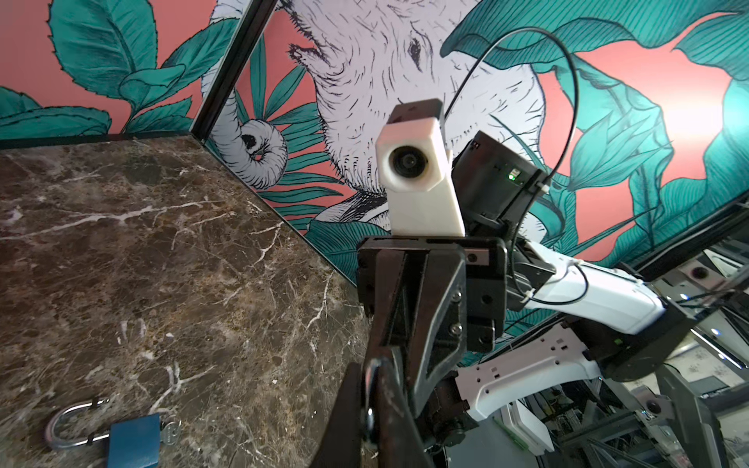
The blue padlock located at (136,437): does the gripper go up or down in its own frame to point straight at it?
Down.

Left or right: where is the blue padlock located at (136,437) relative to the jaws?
Left.

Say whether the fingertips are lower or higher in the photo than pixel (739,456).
Higher.

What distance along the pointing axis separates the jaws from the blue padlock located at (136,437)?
8.6 centimetres.

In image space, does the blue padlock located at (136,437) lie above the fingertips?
No.

